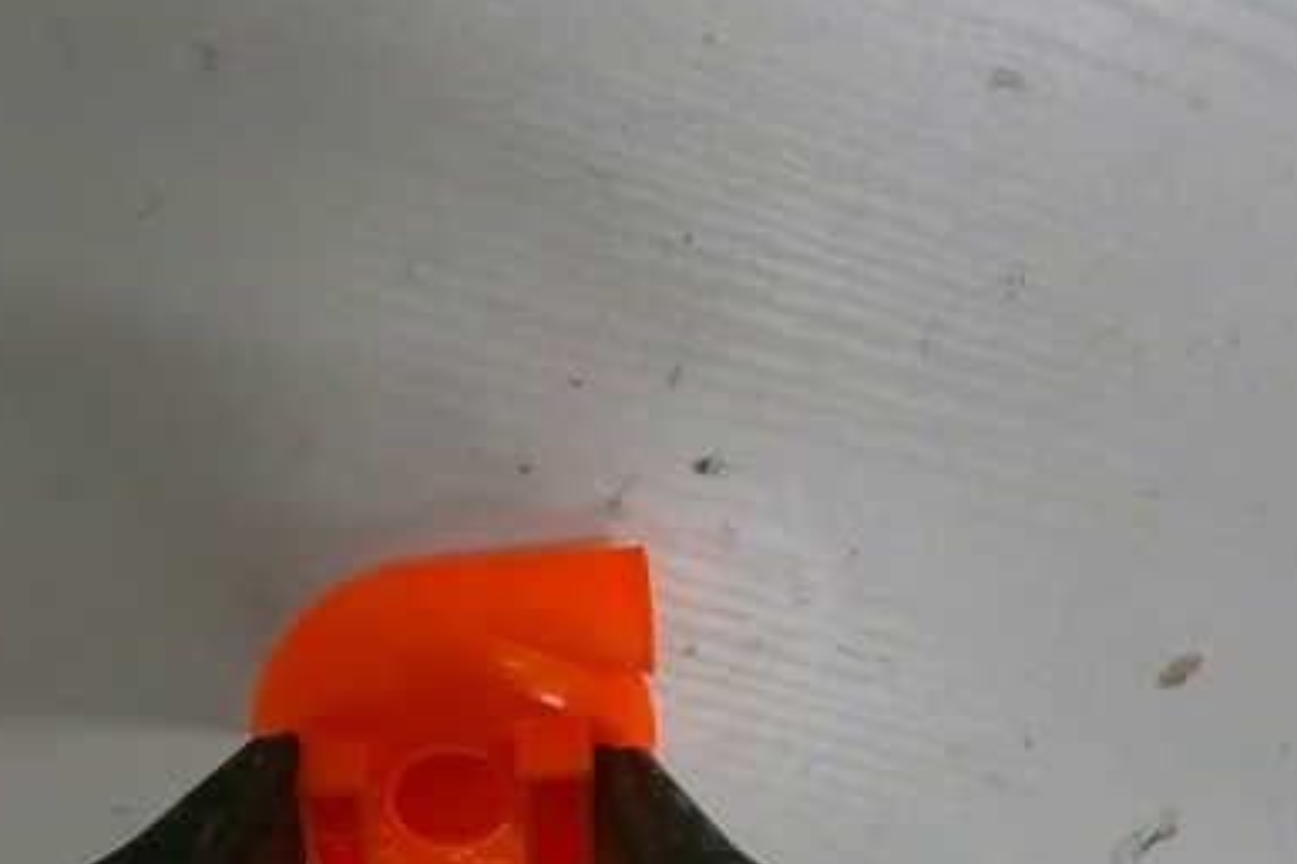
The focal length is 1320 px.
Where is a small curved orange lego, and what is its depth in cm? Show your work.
Location: (445, 690)
Edge pixels: (301, 737), (653, 716)
Apparent span = sqrt((653 - 301)**2 + (737 - 716)**2) = 353 px
Real span ~ 4.0 cm
Depth = focal length * real span / apparent span = 1320 * 4.0 / 353 = 15.0 cm
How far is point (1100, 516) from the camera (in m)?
0.154
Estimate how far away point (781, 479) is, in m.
0.147
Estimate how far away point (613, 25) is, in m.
0.124
